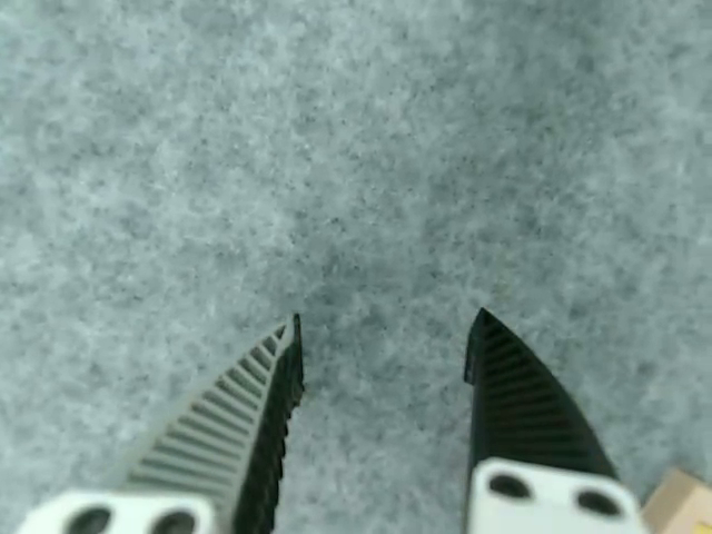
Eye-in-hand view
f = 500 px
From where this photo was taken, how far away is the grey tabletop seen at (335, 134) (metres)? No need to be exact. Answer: 0.12 metres
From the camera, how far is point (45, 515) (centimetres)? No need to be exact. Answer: 7 centimetres
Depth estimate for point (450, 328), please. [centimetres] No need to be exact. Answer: 13 centimetres
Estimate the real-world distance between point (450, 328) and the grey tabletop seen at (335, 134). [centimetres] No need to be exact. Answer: 6 centimetres
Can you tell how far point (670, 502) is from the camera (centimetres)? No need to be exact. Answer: 16 centimetres
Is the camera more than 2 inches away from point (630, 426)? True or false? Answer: true
